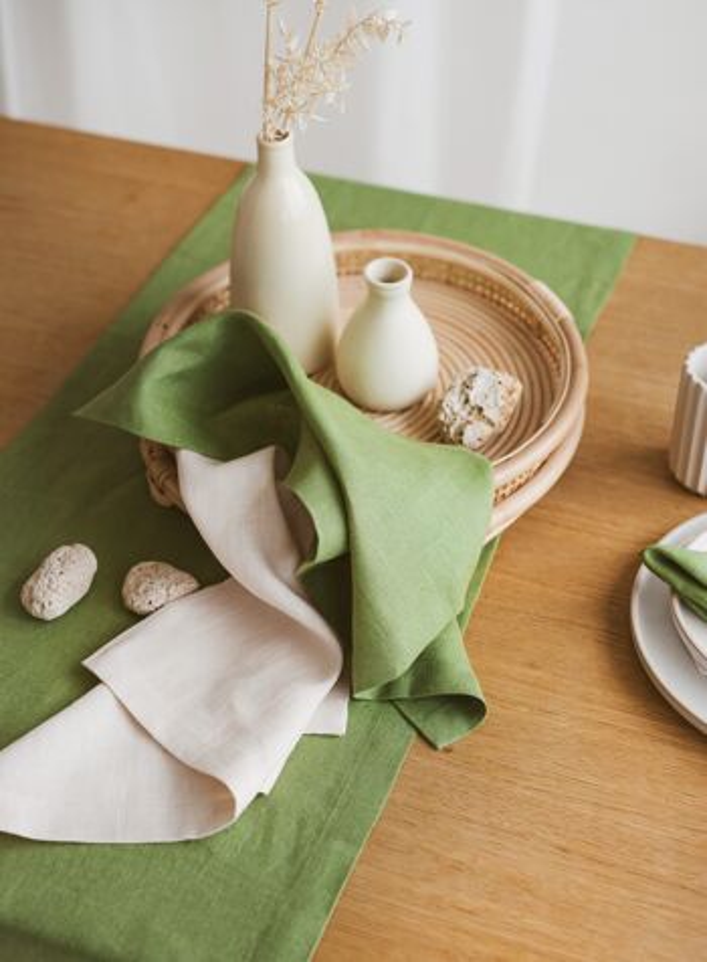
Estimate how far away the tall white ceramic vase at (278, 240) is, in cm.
114.6
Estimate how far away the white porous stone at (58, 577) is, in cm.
105.9
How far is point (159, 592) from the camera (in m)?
1.050
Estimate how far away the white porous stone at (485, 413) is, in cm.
112.1
